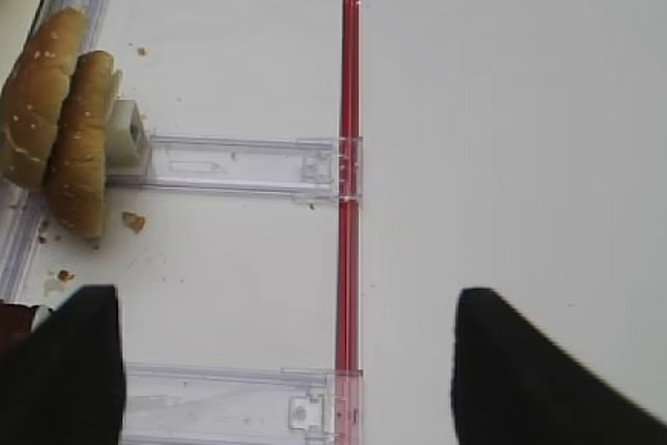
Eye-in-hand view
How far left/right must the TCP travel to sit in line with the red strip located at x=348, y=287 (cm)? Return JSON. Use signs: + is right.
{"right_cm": 3.0}
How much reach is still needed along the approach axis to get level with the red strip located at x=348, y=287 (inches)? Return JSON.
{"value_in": 8.4}
